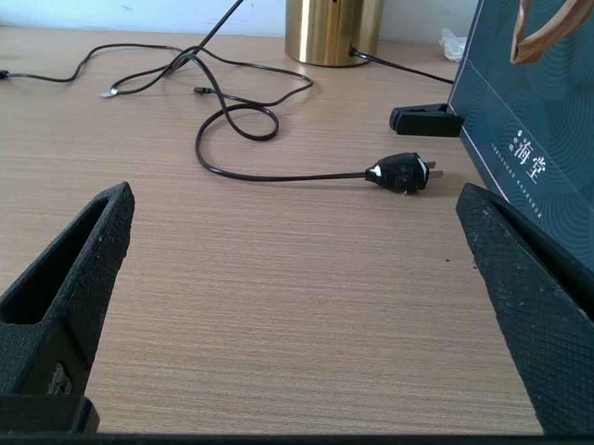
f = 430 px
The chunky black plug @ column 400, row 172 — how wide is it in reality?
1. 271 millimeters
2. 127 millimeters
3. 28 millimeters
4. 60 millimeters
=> 3
